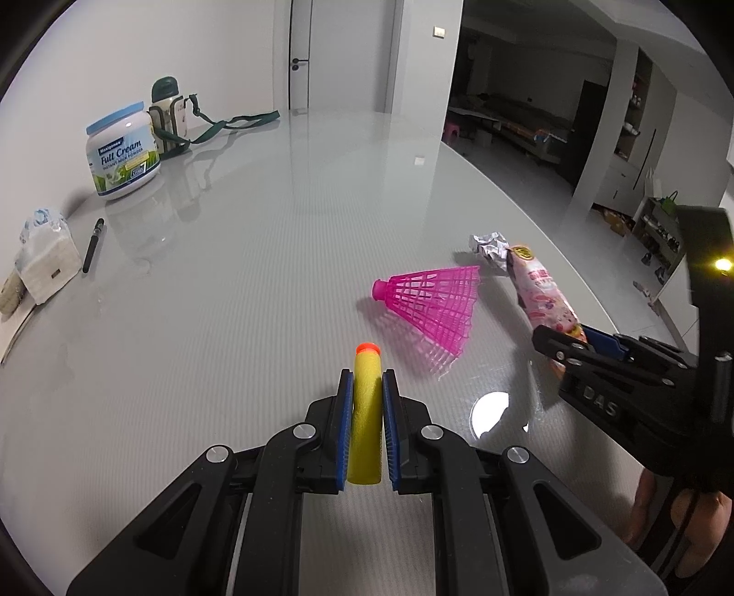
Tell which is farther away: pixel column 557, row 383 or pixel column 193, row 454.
pixel column 557, row 383
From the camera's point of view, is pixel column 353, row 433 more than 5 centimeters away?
yep
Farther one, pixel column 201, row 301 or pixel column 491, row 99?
pixel column 491, row 99
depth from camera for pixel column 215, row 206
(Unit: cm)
about 28.8 centimeters
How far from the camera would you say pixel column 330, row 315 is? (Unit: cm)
about 19.3 centimeters
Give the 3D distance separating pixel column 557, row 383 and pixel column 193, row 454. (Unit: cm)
about 24.0 centimeters
